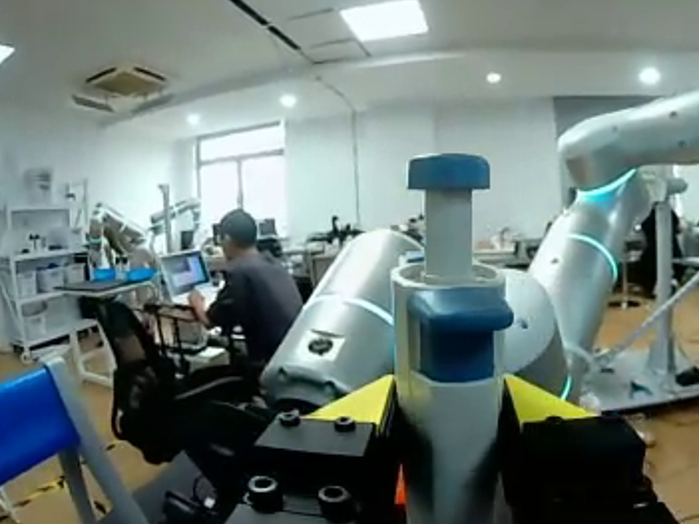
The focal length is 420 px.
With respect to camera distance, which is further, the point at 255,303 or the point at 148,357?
the point at 255,303

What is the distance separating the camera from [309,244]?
4.622 metres

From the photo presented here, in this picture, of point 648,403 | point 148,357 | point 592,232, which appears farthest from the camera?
point 648,403

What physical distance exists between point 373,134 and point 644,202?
16.614 feet

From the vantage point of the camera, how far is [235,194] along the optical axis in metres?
5.974

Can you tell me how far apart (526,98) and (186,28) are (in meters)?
4.117

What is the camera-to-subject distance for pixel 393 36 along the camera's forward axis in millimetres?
3228

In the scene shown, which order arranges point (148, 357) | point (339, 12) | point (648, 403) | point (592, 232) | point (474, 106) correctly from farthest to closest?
point (474, 106), point (339, 12), point (648, 403), point (148, 357), point (592, 232)

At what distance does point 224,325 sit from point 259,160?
4.481 m

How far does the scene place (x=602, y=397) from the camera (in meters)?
1.848

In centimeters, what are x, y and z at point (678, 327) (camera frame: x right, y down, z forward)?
(272.9, 64.7, 277.3)

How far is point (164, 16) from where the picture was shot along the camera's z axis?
248.7cm

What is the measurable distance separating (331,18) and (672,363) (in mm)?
3353

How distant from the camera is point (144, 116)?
447.4 cm

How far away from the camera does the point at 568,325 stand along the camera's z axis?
35.2 cm

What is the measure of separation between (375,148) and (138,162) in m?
3.306

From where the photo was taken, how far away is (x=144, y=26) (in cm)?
257.2

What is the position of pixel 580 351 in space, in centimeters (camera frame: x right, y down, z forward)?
(20.7, 8.8, 34.1)

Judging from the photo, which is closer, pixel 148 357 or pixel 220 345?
pixel 148 357

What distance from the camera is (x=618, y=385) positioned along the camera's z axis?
75.30 inches

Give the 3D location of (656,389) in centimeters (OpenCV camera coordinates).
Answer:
(157.4, 74.0, 174.7)

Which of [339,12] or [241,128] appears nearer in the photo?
[339,12]

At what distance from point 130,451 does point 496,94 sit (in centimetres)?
514.6
